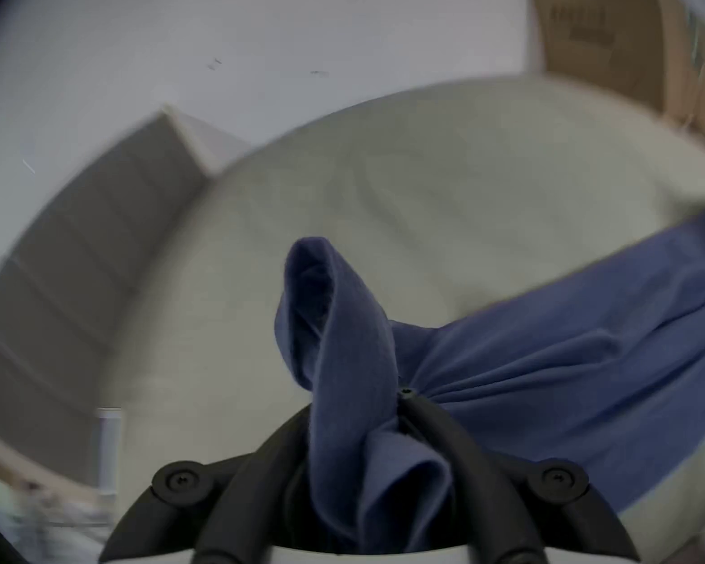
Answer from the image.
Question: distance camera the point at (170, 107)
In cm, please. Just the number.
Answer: 70.1

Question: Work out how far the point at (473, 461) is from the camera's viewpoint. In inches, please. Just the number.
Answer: 2.0

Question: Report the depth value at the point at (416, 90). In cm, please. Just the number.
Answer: 75.0

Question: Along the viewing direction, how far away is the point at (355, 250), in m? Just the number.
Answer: 0.286

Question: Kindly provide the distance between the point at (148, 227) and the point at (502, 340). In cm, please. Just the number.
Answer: 82.3

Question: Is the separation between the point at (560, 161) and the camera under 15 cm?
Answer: no

